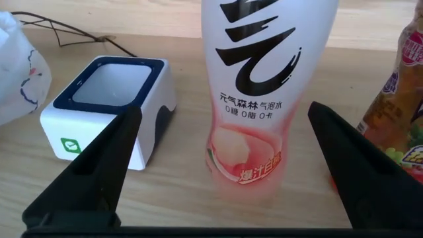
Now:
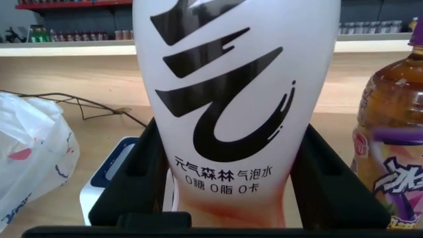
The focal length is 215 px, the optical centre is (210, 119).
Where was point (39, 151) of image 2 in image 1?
out of view
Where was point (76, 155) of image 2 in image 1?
[47, 80]
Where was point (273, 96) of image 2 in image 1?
moved
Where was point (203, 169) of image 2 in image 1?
moved
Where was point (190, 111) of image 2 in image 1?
moved
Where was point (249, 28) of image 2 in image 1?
moved
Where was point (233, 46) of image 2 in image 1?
moved
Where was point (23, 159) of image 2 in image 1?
out of view
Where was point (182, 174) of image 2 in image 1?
moved
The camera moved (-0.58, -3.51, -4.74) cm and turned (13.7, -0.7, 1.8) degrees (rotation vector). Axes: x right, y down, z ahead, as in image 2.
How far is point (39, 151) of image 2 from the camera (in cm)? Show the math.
Match in image 1: out of view, so can't triangulate
Depth ≈ 28.4 cm
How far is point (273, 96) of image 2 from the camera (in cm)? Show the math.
Match in image 1: it moved, so can't triangulate
Depth ≈ 6.5 cm
